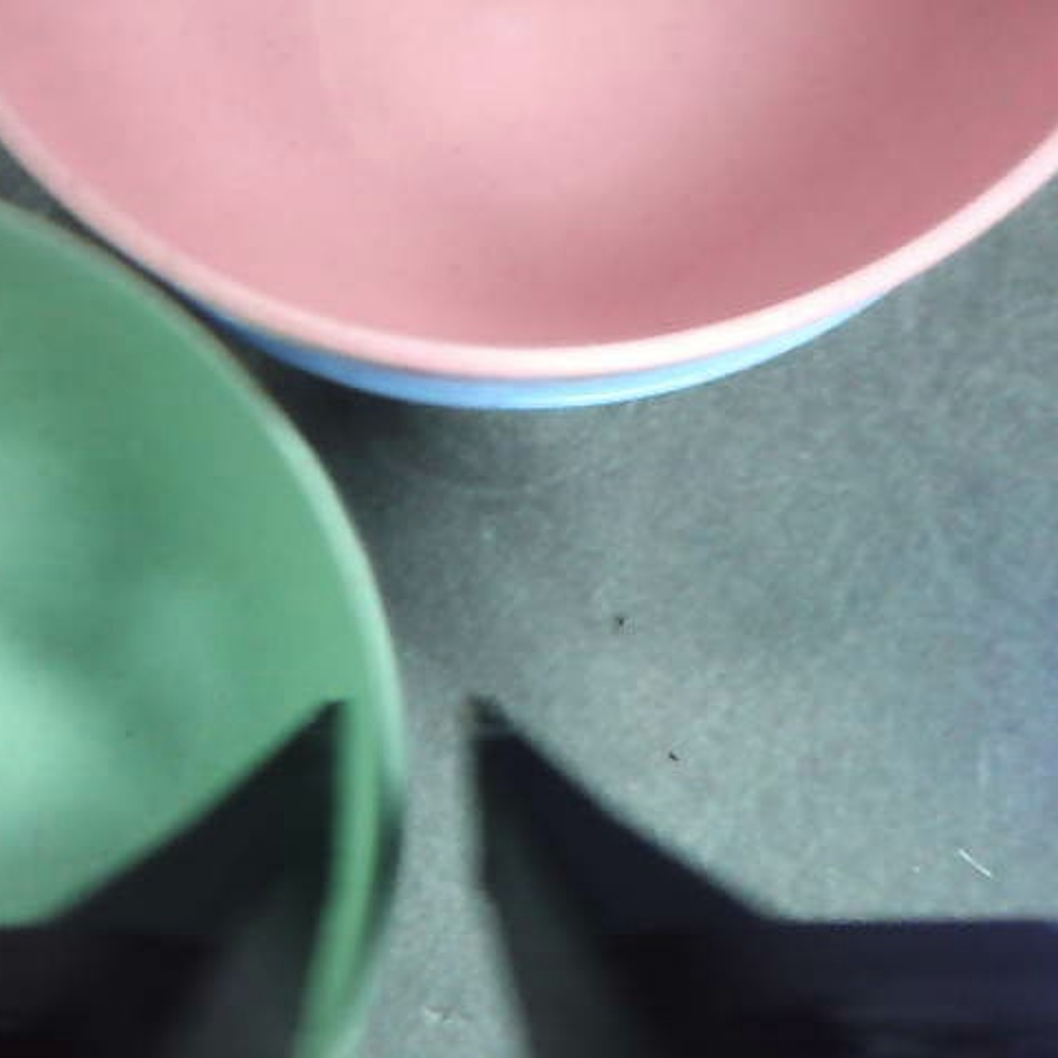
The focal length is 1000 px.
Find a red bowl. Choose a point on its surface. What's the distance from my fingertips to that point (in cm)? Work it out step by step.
Where the fingertips would meet: pixel (415, 770), depth: about 12.3 cm
Red bowl: pixel (523, 157), depth: about 18.6 cm
Forward = object depth - fingertip depth = 18.6 - 12.3 = 6.3 cm
Right of the fingertips: about 2.1 cm
Down from the fingertips: about -9.9 cm
Total distance = sqrt(forward^2 + right^2 + down^2) = sqrt(6.3^2 + 2.1^2 + (-9.9)^2) = 11.9 cm
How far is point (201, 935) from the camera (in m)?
0.088
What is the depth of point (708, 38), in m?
0.185
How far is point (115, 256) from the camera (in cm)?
14.4
